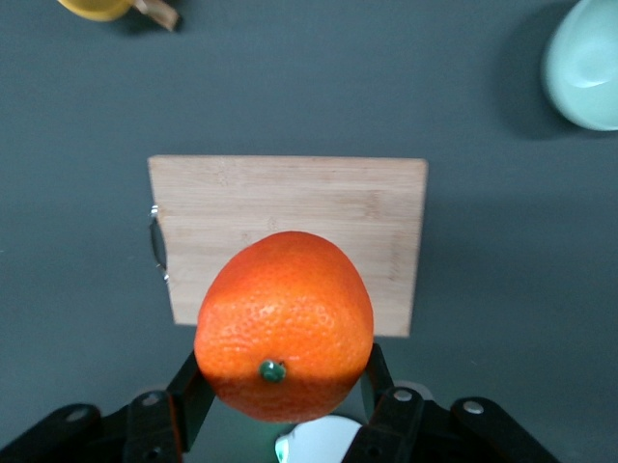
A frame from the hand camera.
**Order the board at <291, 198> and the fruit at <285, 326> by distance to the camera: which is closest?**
fruit

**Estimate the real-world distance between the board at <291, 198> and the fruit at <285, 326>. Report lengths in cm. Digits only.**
34.1

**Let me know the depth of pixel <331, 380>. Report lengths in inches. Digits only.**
4.8

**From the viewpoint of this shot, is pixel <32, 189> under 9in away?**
No.

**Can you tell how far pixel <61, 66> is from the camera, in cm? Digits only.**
43.4

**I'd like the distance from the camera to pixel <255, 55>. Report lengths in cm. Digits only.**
41.1

